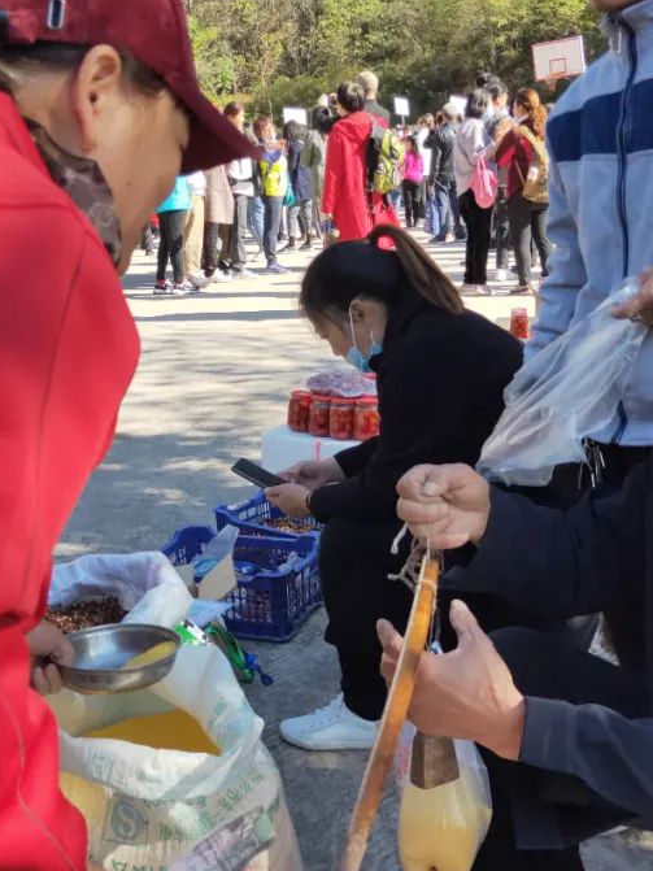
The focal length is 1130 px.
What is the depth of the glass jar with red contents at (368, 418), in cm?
440.2
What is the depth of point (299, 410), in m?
4.613
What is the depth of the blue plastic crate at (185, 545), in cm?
420.3
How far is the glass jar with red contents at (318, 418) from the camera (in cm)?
453.5
